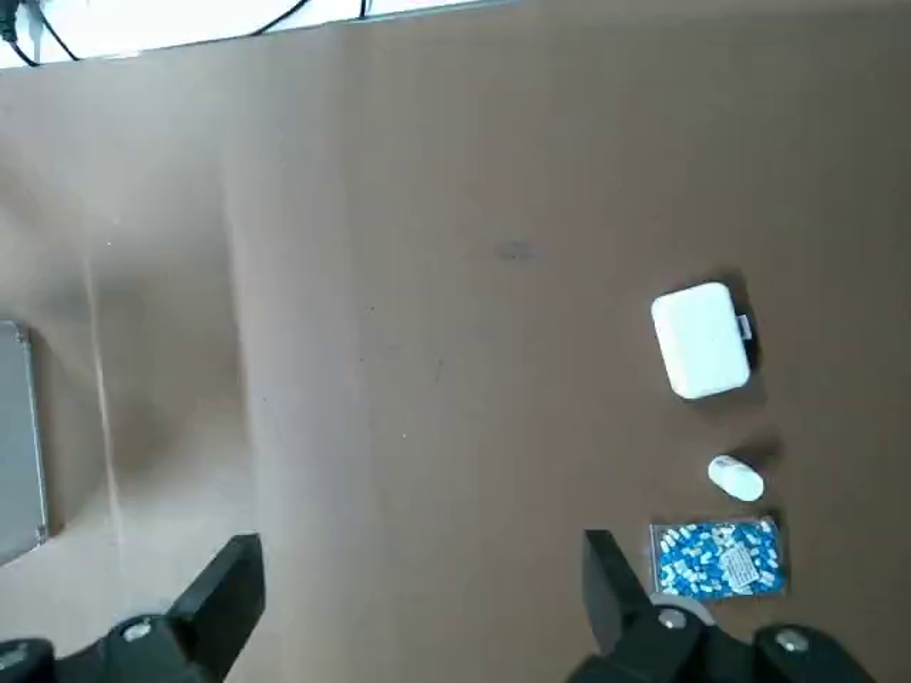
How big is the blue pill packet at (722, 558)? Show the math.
Real size ≈ 13.3 cm
Edges: (654, 563), (782, 555)
Size in pixels = √((782 − 654)² + (563 − 555)²) = 128 px
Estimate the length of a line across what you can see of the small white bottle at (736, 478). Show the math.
Real size ≈ 5.8 cm
Edges: (712, 462), (761, 495)
Size in pixels = √((761 − 712)² + (495 − 462)²) = 59 px
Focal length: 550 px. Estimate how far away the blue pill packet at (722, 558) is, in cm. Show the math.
Depth = focal length × real size / size in pixels = 550 × 13.3 / 128 = 57.1 cm
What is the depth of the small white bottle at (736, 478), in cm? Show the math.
Depth = focal length × real size / size in pixels = 550 × 5.8 / 59 = 54.1 cm
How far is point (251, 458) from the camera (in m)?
0.602
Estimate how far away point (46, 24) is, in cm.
60.1
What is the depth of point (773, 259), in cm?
57.3
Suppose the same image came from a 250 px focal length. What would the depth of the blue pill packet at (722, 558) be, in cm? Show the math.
Depth = focal length × real size / size in pixels = 250 × 13.3 / 128 = 26.0 cm
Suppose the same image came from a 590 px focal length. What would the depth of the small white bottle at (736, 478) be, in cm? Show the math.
Depth = focal length × real size / size in pixels = 590 × 5.8 / 59 = 58.0 cm
